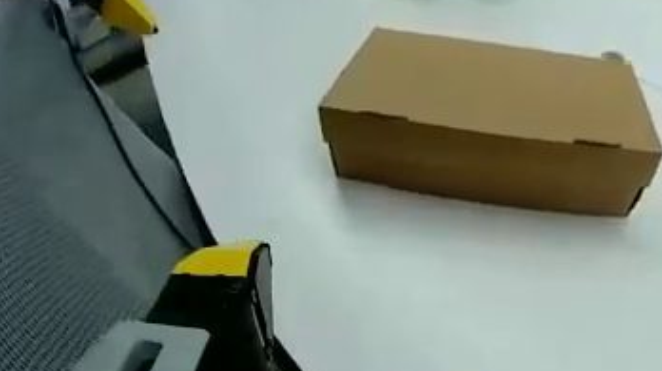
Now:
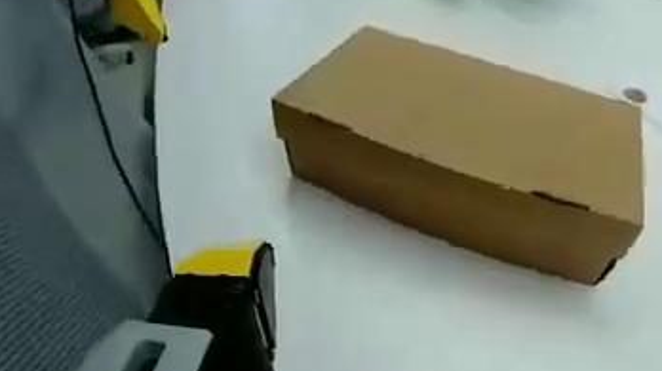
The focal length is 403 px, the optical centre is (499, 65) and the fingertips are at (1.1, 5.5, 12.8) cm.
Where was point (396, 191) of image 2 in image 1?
[445, 168]
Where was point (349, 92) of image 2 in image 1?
[387, 87]
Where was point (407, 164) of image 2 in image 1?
[460, 140]
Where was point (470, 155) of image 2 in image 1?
[509, 121]
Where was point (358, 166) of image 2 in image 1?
[412, 152]
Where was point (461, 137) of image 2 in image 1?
[498, 109]
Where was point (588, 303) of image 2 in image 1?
[622, 233]
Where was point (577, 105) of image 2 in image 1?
[579, 69]
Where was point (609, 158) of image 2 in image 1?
[617, 107]
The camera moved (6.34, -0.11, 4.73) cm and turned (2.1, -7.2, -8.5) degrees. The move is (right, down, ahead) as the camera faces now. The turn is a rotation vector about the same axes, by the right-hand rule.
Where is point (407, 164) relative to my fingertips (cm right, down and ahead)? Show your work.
Match in image 1: (460, 140)
Lens distortion: small
Corrected for the turn = (460, 140) rotated by (-2.1, 7.2, 8.5) degrees = (499, 152)
Shift in x = 499 − 407 = 92 px
Pixels from centre = 499 − 499 = 0 px
Depth = (focal length × move right − pixels from centre × move ahead) ÷ shift = (403 × 6.34 − 0 × 4.73) ÷ 92 = (2555.02 − 0) ÷ 92 = 2555.02 ÷ 92 = 27.8 cm
Right of the camera ≈ -6.6 cm
Down from the camera ≈ 7.1 cm
Offset = (right, down, depth) − fingertips = (-6.6, 7.1, 27.8) − (1.1, 5.5, 12.8) = (-7.7, 1.6, 15.0) cm
If I closed now, would that point be between the fingertips? no
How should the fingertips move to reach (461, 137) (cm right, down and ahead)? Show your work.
Match in image 1: (498, 109)
Lens distortion: small
Corrected for the turn = (498, 109) rotated by (-2.1, 7.2, 8.5) degrees = (541, 127)
Shift in x = 541 − 461 = 80 px
Pixels from centre = 541 − 499 = 42 px
Depth = (focal length × move right − pixels from centre × move ahead) ÷ shift = (403 × 6.34 − 42 × 4.73) ÷ 80 = (2555.02 − 198.66) ÷ 80 = 2356.36 ÷ 80 = 29.5 cm
Right of the camera = (x − centre x) × depth ÷ focal length = (461 − 499) × 29.5 ÷ 403 = -2.8 cm
Down from the camera = (y − centre y) × depth ÷ focal length = (137 − 65) × 29.5 ÷ 403 = 5.3 cm
Offset = (right, down, depth) − fingertips = (-2.8, 5.3, 29.5) − (1.1, 5.5, 12.8) = (-3.9, -0.2, 16.7) cm
If I closed now, would that point be between the fingertips? no
